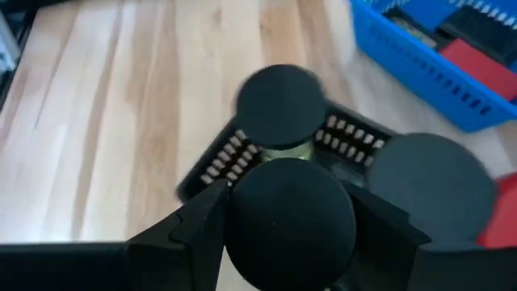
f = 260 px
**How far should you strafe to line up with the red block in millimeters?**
Right 161 millimetres

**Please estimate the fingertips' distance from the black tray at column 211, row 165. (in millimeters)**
86 millimetres

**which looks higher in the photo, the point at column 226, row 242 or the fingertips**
The fingertips

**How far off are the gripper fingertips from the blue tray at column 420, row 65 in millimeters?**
159 millimetres

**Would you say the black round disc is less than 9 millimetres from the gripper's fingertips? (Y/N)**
N

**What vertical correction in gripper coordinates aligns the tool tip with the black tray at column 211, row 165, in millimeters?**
Down 20 millimetres

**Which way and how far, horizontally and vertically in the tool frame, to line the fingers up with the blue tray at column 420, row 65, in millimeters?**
Right 109 millimetres and up 45 millimetres

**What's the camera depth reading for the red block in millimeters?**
206 millimetres

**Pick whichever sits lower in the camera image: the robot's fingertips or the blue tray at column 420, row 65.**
The robot's fingertips

